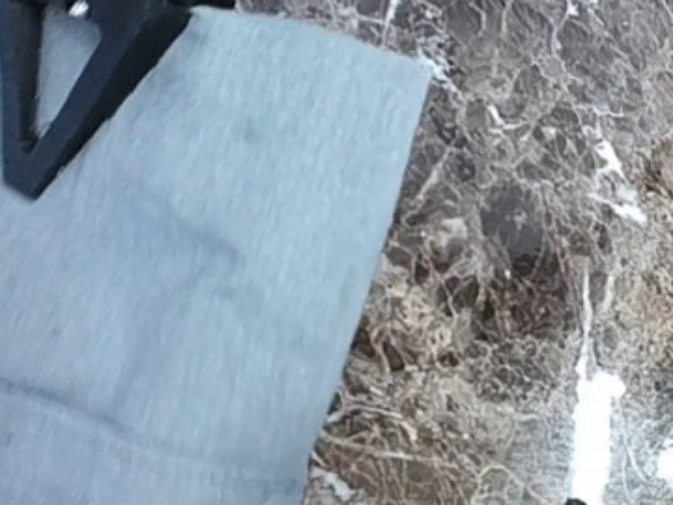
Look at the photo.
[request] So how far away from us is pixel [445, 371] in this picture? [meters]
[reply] About 0.223 m.
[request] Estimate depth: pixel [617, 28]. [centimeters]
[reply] Maybe 30.4 cm.
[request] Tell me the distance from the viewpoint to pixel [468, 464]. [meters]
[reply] Its depth is about 0.209 m.
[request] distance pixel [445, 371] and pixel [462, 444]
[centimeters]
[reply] About 2.7 cm.
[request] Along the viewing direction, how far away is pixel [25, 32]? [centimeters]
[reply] Maybe 16.4 cm.
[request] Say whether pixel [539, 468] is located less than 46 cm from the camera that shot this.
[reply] Yep.
